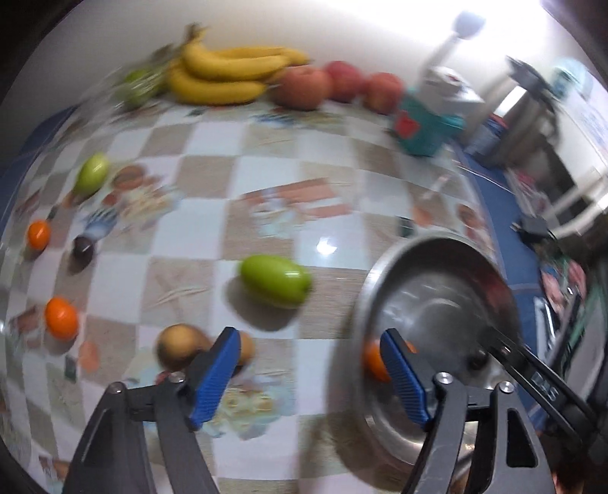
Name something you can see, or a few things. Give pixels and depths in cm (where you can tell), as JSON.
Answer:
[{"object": "green fruit", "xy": [92, 174]}, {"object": "teal box", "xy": [426, 129], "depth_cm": 24.8}, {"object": "orange fruit", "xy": [374, 361]}, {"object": "dark cherry", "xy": [83, 247]}, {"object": "brown fruit", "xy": [179, 346], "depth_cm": 13.9}]

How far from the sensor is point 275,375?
0.165 meters

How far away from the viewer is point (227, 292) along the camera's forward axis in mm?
180

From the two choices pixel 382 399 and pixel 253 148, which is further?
pixel 253 148

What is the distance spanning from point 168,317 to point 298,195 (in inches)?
6.47

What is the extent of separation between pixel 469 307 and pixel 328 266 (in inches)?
7.04

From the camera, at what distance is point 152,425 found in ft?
0.411

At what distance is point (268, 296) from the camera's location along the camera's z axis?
161mm

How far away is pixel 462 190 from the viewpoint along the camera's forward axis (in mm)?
297

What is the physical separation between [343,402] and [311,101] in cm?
35.3

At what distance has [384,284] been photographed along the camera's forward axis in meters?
0.181

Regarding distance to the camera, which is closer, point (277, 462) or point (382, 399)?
point (277, 462)

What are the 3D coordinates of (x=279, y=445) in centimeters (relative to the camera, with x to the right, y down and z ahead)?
(-2.2, 13.9, 14.3)

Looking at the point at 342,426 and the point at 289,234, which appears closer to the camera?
the point at 342,426

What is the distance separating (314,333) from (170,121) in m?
0.324

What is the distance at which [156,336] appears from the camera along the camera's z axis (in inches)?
6.06

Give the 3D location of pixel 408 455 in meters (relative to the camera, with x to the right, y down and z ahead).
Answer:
(0.085, 0.159, 0.136)

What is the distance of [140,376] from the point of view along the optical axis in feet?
0.453
